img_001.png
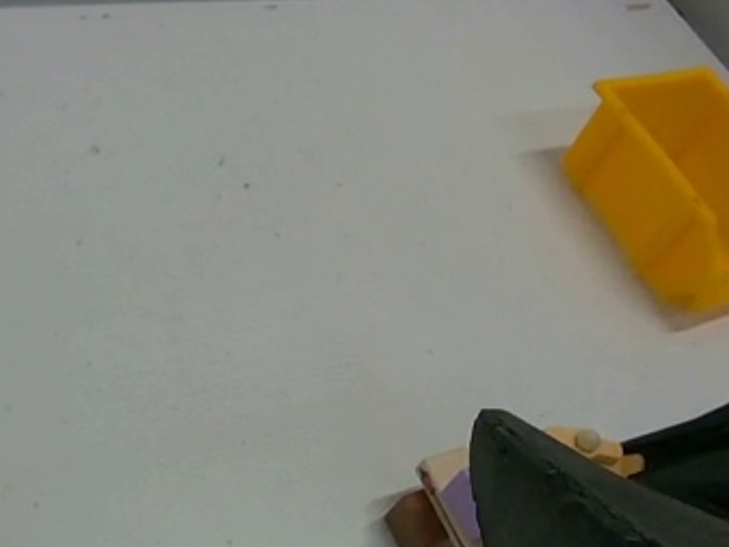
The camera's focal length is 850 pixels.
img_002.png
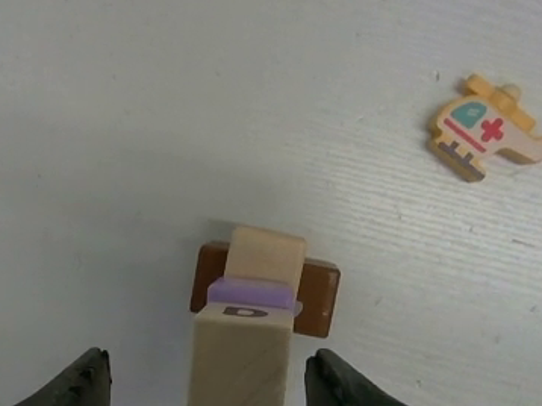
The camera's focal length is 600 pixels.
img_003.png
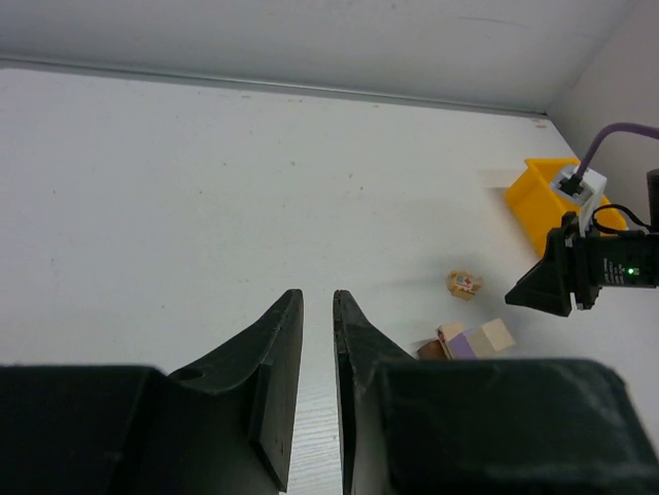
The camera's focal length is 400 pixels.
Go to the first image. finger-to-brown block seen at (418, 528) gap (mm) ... 315
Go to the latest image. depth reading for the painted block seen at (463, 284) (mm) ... 522
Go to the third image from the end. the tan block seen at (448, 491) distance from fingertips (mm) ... 296
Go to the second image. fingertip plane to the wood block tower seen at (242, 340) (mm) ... 23
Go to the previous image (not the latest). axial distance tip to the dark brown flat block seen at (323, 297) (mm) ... 72
